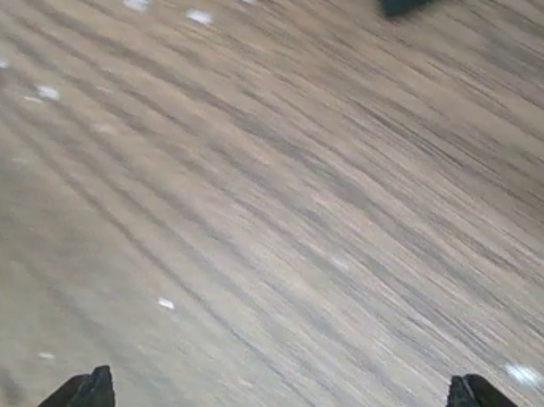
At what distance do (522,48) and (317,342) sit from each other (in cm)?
10.1

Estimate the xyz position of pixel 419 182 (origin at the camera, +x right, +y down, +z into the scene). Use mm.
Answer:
(41, -6, 171)

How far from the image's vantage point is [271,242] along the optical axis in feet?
0.64

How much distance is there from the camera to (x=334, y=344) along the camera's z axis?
0.607ft

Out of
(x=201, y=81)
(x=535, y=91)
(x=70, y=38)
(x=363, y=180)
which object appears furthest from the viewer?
(x=70, y=38)

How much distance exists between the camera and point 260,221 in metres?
0.20

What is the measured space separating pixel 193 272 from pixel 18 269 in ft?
0.28

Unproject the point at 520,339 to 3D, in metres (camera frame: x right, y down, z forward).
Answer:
(0.064, 0.035, 0.159)

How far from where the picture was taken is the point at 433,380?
0.559 ft

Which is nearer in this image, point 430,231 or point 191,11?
point 430,231

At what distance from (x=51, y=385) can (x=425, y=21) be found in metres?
0.19

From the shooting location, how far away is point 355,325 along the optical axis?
18.2cm

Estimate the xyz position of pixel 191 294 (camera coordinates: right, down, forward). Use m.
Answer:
(-0.027, 0.031, 0.210)

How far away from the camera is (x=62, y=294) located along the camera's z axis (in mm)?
240

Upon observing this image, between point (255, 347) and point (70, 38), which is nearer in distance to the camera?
point (255, 347)

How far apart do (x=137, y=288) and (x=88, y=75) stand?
0.08 meters

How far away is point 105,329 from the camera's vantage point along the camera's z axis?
0.23 m

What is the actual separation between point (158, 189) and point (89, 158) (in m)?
0.03

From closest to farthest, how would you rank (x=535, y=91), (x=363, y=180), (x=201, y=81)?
(x=535, y=91) → (x=363, y=180) → (x=201, y=81)

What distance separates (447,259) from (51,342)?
0.16 metres

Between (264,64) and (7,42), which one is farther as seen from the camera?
(7,42)

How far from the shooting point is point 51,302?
0.24 m

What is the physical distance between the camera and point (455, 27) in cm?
16.4
